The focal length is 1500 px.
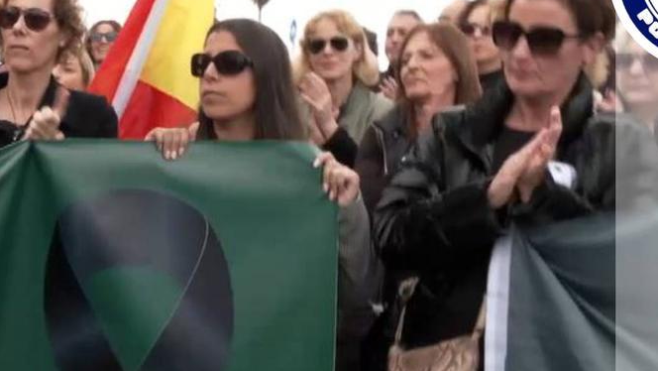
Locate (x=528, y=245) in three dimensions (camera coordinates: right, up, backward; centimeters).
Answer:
(48, -15, -368)

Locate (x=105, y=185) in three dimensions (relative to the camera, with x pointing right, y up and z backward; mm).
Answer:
(-574, -1, -3822)

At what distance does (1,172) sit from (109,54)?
2410 millimetres

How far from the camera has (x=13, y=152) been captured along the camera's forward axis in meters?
3.78

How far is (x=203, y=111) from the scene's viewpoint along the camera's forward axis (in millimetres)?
4406

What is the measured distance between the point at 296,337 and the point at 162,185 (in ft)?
1.71

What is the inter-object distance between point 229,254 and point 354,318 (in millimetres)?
428

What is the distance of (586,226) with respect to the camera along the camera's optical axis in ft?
11.9

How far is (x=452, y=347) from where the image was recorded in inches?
144

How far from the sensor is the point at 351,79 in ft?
22.0

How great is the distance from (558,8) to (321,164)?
2.39 feet

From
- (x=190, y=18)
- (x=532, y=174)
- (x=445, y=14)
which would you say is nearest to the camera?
(x=532, y=174)

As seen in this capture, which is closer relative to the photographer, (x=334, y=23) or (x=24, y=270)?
(x=24, y=270)

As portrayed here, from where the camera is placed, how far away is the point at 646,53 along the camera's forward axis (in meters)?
3.83

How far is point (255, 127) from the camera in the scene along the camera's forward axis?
4346 millimetres

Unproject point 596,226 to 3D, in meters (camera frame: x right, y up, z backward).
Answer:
(0.64, -0.10, -3.63)

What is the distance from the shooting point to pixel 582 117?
367 cm

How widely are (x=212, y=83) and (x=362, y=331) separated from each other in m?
0.85

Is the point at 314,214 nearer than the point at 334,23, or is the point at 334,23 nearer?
the point at 314,214

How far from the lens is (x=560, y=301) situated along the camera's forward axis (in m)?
3.63

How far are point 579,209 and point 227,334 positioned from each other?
92cm

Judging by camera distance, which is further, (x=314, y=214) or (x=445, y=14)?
(x=445, y=14)

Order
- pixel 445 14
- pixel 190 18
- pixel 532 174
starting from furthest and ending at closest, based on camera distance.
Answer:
pixel 445 14, pixel 190 18, pixel 532 174
